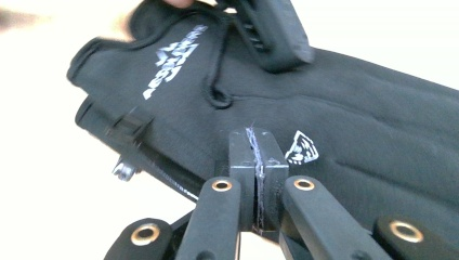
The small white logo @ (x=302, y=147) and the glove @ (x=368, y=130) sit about 4.6 cm from each other.
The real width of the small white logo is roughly 1.8 cm.
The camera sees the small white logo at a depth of 14.1 cm.
